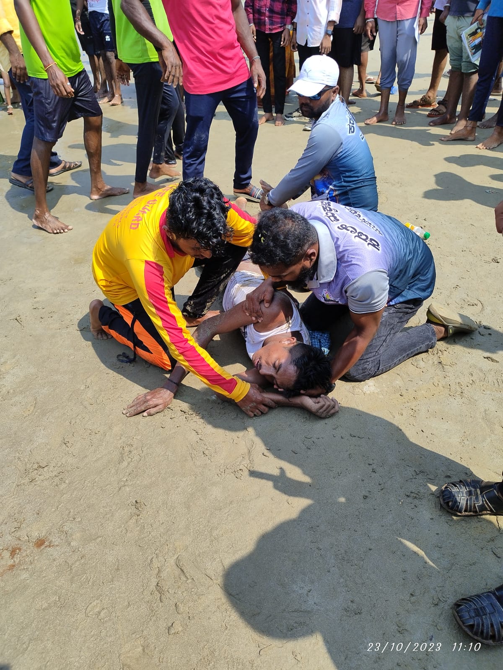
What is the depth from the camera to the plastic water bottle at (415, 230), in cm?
347.7
